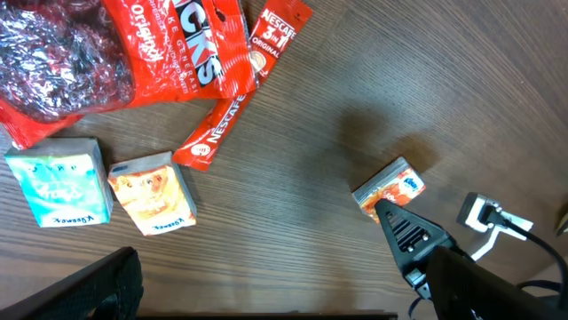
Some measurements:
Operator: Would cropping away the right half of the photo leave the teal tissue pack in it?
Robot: yes
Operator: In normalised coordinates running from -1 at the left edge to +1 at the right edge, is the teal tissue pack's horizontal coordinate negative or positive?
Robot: negative
